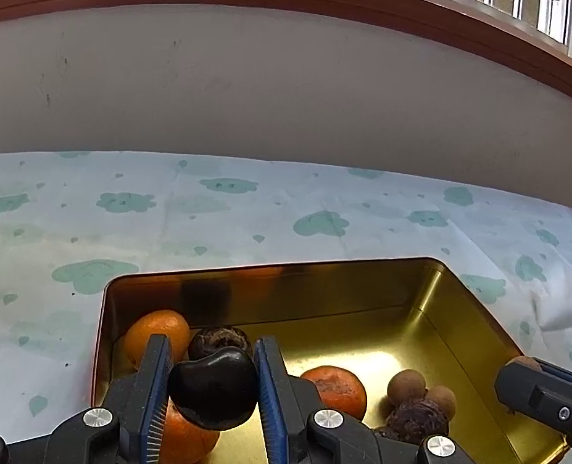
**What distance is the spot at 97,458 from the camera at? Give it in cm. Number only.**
6.2

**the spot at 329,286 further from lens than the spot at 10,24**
no

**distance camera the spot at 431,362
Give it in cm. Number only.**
24.9

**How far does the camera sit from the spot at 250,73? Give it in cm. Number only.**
57.5

